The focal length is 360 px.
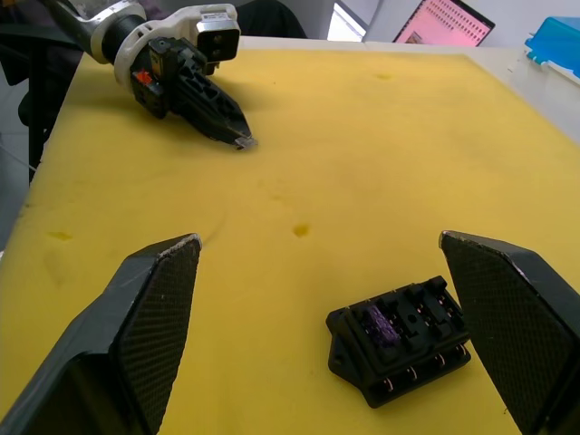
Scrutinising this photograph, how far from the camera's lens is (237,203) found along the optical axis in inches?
10.06

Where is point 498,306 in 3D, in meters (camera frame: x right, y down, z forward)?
(0.044, 0.020, 0.077)

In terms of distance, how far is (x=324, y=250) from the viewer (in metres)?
0.236

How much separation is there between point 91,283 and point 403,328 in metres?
0.170

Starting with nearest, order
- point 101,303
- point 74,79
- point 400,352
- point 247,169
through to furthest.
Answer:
point 101,303 < point 400,352 < point 247,169 < point 74,79

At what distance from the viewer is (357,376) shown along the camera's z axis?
17.6 cm

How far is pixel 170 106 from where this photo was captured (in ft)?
1.003

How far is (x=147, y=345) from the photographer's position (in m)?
0.066

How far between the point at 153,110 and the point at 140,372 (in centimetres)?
28.3

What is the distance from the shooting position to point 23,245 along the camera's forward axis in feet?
0.684

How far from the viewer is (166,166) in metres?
0.272

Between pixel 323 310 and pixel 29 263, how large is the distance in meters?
0.170

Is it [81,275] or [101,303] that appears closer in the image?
[101,303]

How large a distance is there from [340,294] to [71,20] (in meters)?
0.313

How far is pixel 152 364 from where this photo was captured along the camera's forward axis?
0.068m

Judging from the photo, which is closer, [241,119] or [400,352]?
[400,352]

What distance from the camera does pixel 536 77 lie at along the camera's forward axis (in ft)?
1.575

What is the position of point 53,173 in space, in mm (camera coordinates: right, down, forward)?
(-172, -30, 252)

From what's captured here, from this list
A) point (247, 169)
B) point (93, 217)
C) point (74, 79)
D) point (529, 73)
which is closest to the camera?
point (93, 217)

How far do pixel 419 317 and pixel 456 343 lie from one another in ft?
0.072

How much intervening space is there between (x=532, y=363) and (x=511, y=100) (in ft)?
1.644

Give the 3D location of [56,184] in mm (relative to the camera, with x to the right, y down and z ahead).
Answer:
(-165, -22, 245)

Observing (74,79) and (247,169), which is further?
(74,79)
